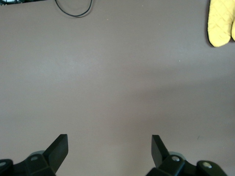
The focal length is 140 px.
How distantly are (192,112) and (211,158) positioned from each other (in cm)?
26.9

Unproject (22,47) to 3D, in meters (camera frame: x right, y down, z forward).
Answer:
(-0.412, -0.181, 0.605)

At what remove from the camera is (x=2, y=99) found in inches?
25.08

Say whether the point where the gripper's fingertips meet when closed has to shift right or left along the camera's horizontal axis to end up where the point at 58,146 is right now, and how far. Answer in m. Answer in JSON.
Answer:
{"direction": "left", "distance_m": 0.045}

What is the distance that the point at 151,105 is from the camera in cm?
65.3

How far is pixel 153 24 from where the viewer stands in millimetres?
601

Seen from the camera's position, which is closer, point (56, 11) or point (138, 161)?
point (56, 11)

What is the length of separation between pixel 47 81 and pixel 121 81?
0.328m

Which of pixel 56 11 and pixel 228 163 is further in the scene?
pixel 228 163

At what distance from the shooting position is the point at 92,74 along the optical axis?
62.7cm

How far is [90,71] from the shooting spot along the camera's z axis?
625 millimetres

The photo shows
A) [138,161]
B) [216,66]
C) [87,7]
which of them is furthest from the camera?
[138,161]

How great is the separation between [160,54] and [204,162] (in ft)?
1.881

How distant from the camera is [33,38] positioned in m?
0.601

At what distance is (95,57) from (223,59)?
22.23 inches

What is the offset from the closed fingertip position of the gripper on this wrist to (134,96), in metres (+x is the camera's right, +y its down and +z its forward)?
(0.081, -0.030, 0.481)

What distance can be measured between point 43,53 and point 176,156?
0.657 metres

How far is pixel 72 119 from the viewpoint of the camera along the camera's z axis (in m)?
0.657

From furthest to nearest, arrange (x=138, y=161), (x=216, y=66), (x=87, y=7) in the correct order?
(x=138, y=161) > (x=216, y=66) > (x=87, y=7)

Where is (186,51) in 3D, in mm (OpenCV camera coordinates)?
(298, -166, 620)

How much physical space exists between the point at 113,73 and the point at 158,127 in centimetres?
33.2

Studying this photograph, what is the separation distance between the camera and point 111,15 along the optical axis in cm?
59.2

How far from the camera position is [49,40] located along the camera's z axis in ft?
1.978

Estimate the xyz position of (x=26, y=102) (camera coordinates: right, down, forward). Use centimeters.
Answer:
(-42.0, 6.0, 64.1)

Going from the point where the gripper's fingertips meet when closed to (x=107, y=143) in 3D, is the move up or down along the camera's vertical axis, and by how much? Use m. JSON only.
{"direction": "down", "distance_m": 0.196}

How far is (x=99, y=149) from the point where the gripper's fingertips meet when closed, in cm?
57.2

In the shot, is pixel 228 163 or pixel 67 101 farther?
pixel 228 163
